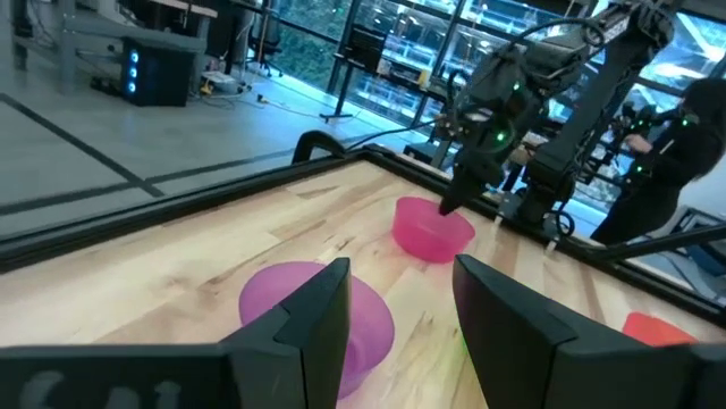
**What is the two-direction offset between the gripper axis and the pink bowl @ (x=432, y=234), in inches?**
Shift 3.0 in right and 5.5 in down.

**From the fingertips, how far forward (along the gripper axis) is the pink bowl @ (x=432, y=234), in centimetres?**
Around 34.4 cm forward.

